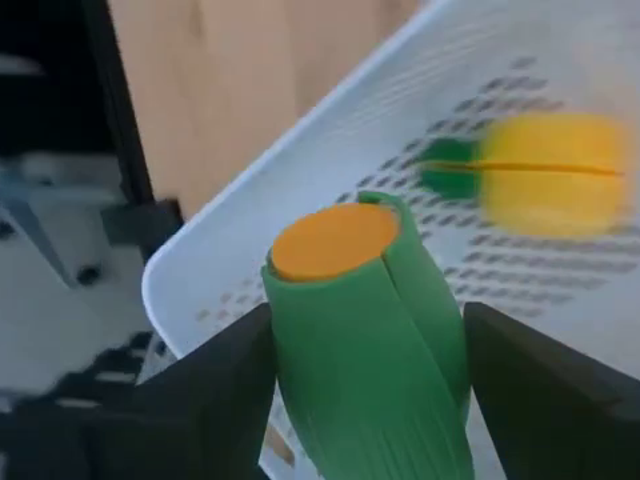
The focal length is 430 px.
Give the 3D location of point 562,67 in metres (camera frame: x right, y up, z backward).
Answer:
(0.100, 0.071, -0.174)

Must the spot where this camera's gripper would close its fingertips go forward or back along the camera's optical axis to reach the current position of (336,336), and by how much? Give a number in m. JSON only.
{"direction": "back", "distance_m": 0.027}

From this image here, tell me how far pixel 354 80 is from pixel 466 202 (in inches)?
3.98

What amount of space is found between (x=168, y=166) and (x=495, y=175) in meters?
0.181

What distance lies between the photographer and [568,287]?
195 millimetres

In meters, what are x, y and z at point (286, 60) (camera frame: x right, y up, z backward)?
(-0.017, 0.088, -0.213)

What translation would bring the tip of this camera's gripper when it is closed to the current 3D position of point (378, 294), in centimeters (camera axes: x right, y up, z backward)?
(-0.3, 0.9, 2.7)

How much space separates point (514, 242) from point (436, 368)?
13.5cm

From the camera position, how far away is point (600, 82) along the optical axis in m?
0.171

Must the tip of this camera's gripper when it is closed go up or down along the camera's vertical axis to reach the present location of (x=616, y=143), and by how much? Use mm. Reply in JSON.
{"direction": "up", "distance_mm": 52}

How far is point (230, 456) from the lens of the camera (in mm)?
71

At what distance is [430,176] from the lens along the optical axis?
19.1 centimetres

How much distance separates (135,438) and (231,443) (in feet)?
0.103

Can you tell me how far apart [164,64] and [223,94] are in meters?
0.039

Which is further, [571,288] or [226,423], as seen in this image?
[571,288]

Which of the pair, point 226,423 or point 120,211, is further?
point 120,211

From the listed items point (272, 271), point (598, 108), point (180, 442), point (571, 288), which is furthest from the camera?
point (571, 288)

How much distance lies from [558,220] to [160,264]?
0.480ft

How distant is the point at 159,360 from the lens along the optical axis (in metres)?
0.288

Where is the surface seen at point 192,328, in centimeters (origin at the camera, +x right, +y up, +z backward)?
(-5.3, -3.7, -18.0)

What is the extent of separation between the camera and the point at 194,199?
0.835ft

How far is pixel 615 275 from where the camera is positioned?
0.187 m

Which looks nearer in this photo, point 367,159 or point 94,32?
point 367,159

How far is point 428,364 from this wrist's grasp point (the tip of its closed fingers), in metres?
0.027

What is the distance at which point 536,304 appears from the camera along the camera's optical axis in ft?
0.663

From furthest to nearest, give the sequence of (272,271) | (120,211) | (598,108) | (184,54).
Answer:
1. (120,211)
2. (184,54)
3. (598,108)
4. (272,271)

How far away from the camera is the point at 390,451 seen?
84 millimetres
